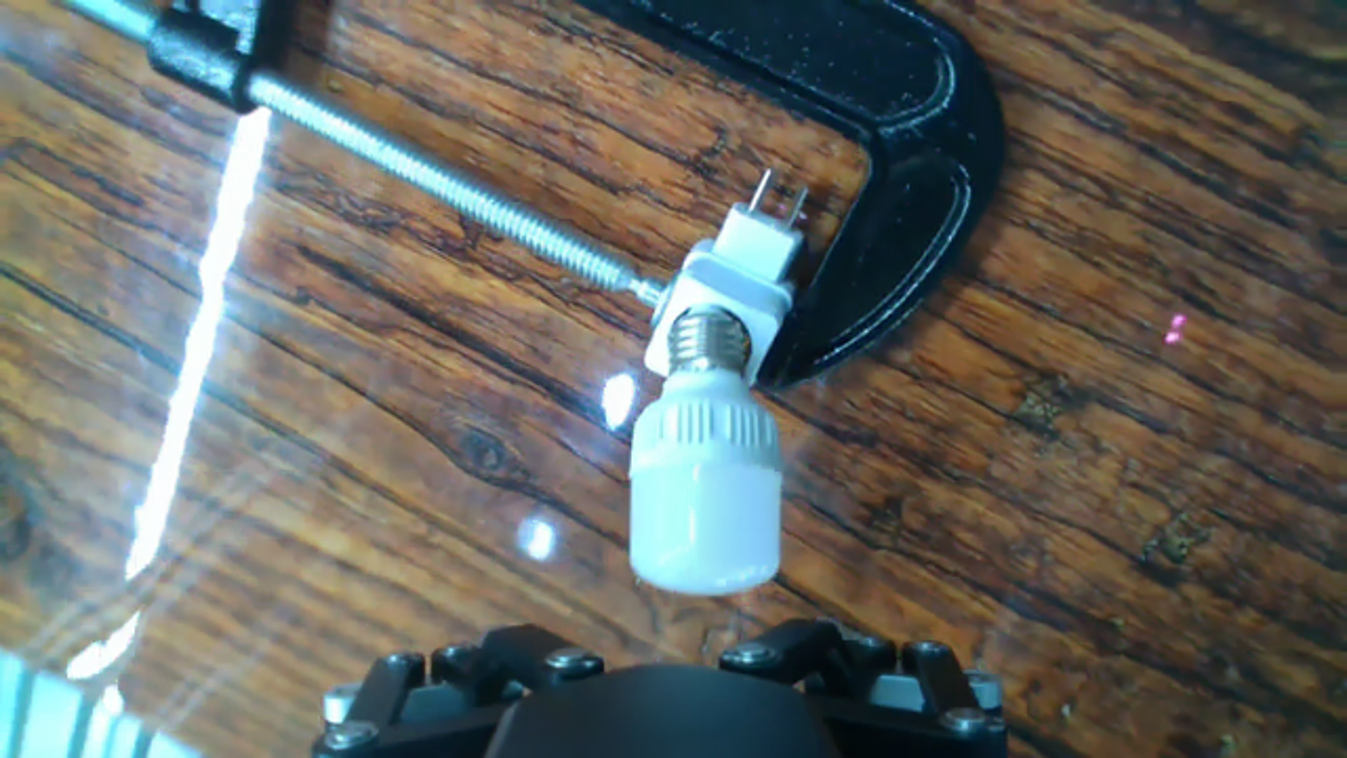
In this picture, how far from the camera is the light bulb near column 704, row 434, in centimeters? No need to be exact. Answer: 29 centimeters from the camera.
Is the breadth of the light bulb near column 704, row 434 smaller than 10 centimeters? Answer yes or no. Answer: yes
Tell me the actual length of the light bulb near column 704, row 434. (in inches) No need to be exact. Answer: 4 inches.
